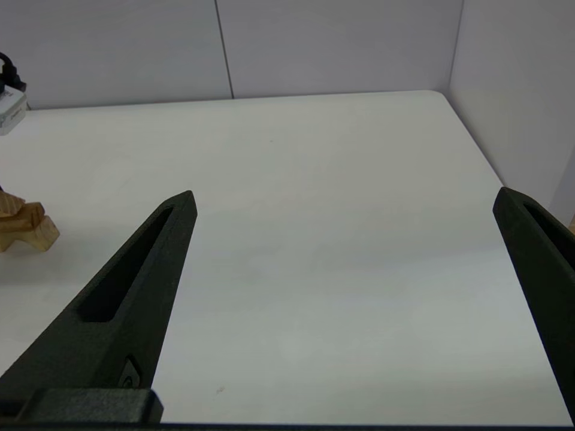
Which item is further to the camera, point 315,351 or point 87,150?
point 87,150

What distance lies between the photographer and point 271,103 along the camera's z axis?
2.234 feet

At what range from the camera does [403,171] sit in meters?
0.486

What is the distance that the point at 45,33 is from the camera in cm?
62.8

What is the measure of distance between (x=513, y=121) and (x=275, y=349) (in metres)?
0.366

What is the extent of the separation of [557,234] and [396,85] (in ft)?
2.014

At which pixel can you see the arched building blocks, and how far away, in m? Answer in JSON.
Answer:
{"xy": [27, 233], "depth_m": 0.411}

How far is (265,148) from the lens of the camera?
56.3 centimetres

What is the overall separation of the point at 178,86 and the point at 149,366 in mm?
656

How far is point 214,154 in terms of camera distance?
560 millimetres

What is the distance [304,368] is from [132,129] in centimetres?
51.6

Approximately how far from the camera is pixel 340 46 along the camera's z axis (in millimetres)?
619

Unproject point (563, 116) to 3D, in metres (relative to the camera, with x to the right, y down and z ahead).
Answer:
(0.252, -0.090, 0.337)

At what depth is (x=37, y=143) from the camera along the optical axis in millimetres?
638

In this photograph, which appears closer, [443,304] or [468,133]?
[443,304]

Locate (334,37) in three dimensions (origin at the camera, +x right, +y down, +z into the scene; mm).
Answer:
(75, -283, 610)

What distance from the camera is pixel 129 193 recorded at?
1.647 feet

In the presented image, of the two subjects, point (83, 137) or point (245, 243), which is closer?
point (245, 243)
